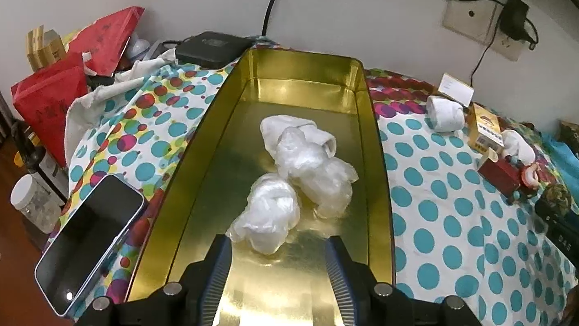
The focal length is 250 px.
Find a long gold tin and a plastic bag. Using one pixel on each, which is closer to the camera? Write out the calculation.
Long gold tin: at (278, 321), depth: about 16.0 cm
Plastic bag: at (271, 213), depth: about 18.0 cm
Compare the depths: 16.0 < 18.0
Closer to the camera: long gold tin
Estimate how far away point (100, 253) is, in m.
0.18
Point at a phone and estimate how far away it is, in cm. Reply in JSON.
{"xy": [85, 244], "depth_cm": 17.9}
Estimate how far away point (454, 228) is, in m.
0.21
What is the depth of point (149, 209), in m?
0.20
